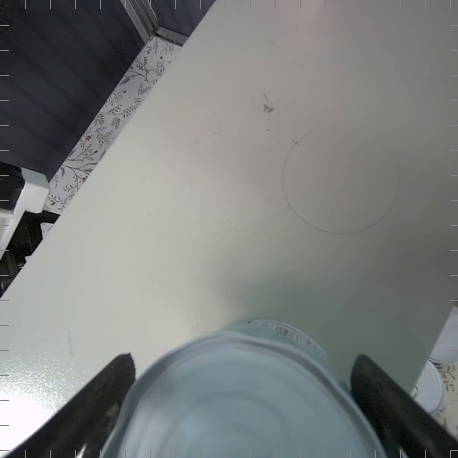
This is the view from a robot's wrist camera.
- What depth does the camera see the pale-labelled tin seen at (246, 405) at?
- 6.7 cm
